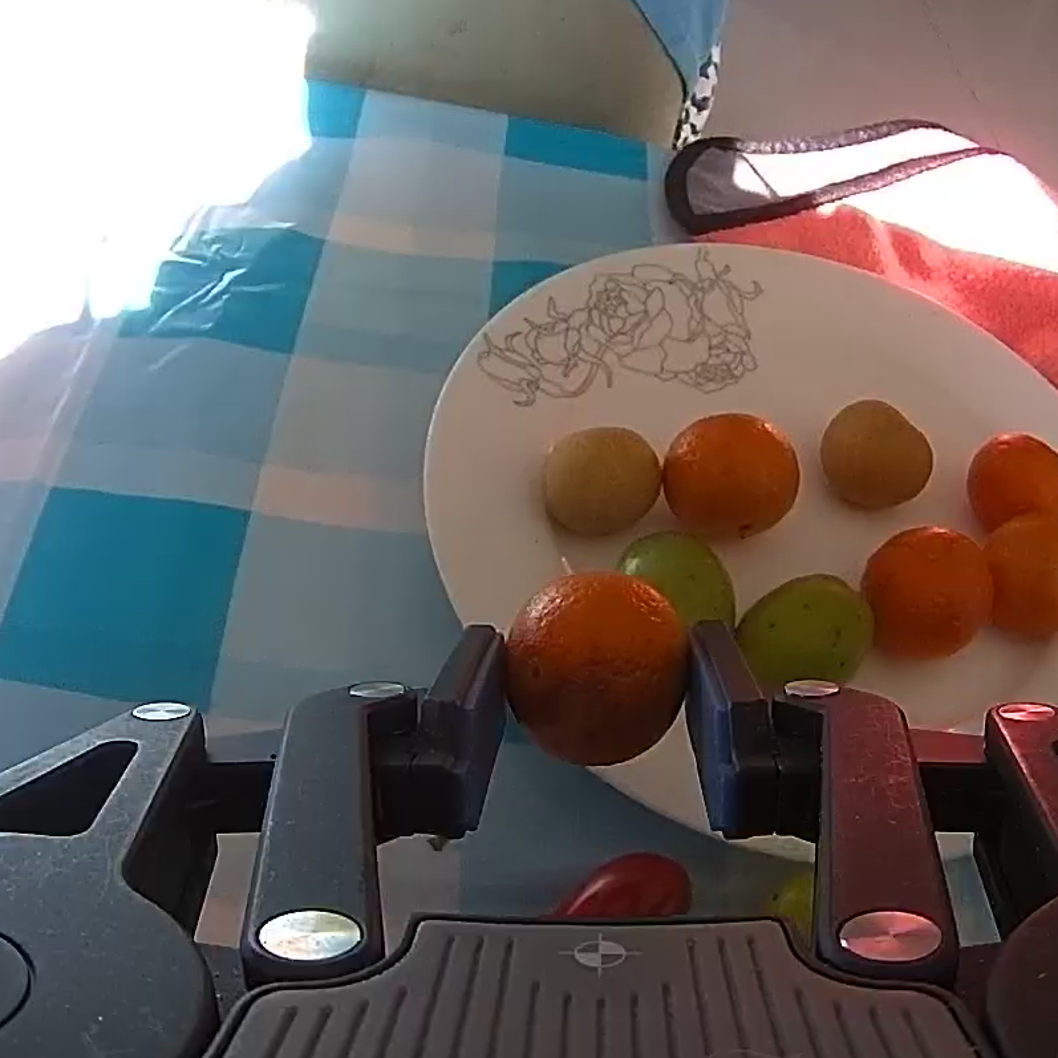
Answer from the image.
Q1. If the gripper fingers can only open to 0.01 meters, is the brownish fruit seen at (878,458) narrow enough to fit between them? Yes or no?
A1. no

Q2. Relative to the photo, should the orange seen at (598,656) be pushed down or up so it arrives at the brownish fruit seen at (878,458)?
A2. up

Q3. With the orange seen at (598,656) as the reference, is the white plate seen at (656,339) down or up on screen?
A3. up

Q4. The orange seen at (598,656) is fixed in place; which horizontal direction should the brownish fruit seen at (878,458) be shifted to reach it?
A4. left

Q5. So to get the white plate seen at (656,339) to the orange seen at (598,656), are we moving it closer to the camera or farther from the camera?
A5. closer

